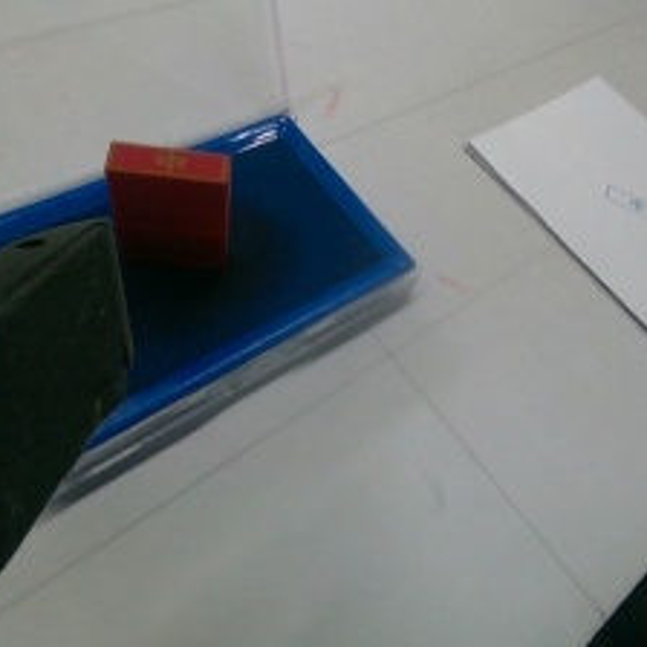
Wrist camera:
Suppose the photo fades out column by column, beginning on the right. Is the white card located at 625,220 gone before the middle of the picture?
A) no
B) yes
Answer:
B)
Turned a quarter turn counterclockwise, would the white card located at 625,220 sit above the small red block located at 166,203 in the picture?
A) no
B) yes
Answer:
B)
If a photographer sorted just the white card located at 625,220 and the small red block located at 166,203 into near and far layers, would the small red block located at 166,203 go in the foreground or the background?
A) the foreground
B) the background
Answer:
A)
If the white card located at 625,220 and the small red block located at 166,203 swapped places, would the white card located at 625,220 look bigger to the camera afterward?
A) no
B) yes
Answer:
B)
